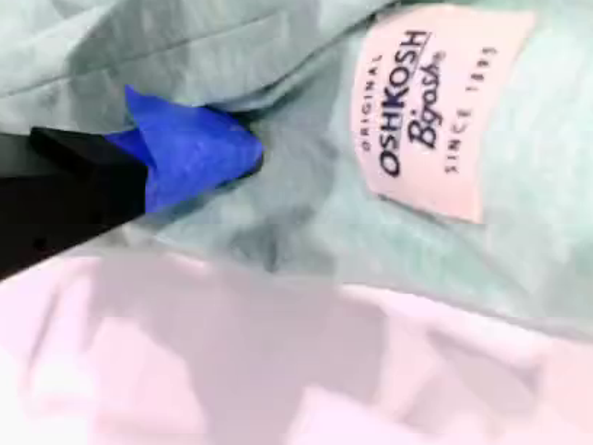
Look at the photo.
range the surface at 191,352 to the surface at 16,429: 6.7 cm
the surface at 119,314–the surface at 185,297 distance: 2.3 cm
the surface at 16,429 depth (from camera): 16.5 cm
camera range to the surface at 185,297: 14.0 cm
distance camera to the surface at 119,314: 15.1 cm
